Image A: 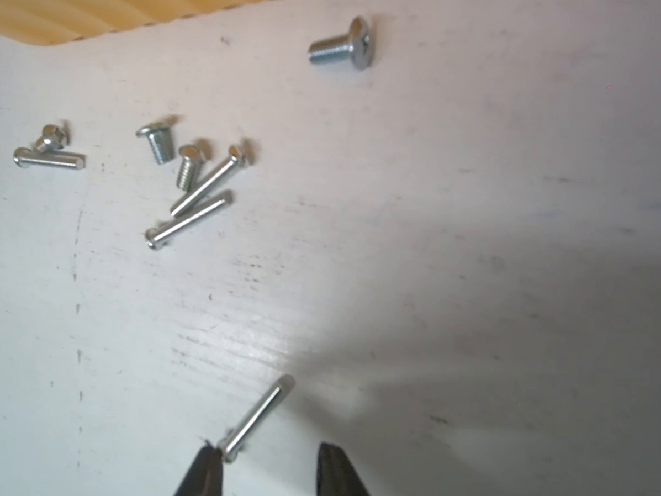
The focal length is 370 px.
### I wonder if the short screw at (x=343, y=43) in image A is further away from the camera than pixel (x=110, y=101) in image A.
no

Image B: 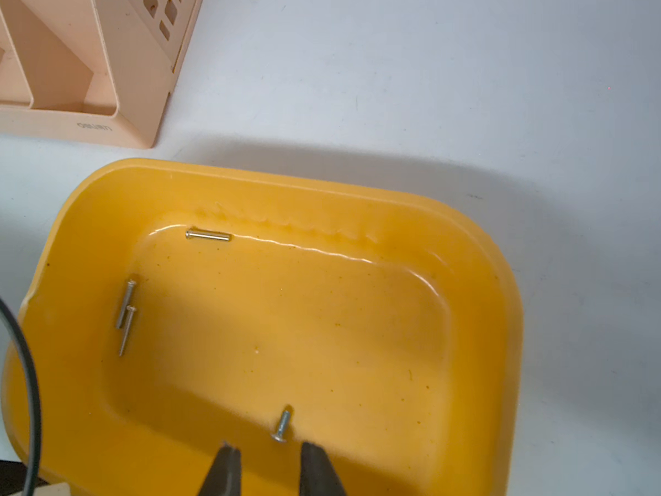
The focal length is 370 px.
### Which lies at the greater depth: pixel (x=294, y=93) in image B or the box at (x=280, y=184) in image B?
pixel (x=294, y=93) in image B

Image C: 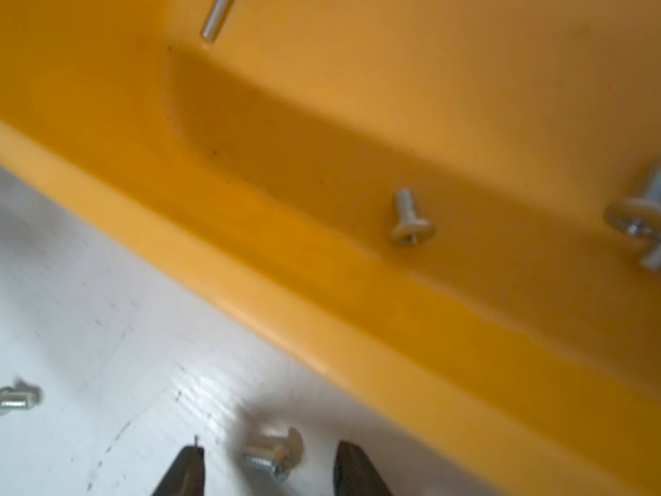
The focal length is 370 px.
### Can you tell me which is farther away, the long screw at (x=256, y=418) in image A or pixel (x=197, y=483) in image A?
the long screw at (x=256, y=418) in image A

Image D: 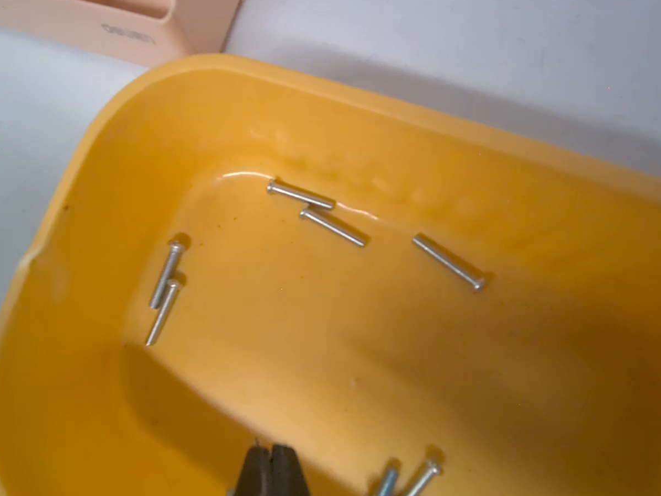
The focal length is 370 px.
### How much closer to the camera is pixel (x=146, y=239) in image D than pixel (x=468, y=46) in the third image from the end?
10.7 cm

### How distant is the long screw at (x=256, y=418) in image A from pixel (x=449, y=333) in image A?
around 6.5 cm

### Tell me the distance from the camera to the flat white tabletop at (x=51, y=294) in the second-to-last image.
around 11.3 cm

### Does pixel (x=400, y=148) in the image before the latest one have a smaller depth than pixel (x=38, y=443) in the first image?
yes

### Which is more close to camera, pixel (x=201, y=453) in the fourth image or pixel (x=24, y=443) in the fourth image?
pixel (x=24, y=443) in the fourth image

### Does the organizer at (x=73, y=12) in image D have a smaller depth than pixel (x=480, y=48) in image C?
no

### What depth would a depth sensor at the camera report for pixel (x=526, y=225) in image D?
around 14.7 cm

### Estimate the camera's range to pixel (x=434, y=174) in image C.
around 10.1 cm

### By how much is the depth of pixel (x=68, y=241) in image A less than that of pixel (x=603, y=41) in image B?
12.8 cm

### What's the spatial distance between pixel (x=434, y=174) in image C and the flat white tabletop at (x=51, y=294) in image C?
around 12.7 cm

